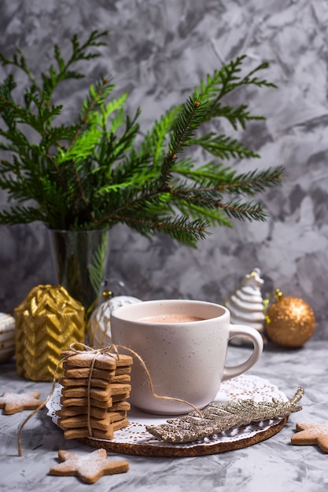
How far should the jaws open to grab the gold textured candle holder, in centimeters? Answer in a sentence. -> The real-world width of the gold textured candle holder is close to 6.8 cm.
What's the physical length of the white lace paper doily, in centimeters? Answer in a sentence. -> Based on the photo, the length of the white lace paper doily is estimated at 18.8 cm.
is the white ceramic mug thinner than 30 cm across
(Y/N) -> Y
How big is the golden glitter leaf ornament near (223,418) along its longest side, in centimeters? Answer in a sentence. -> In real life, the golden glitter leaf ornament near (223,418) is about 12.4 cm long.
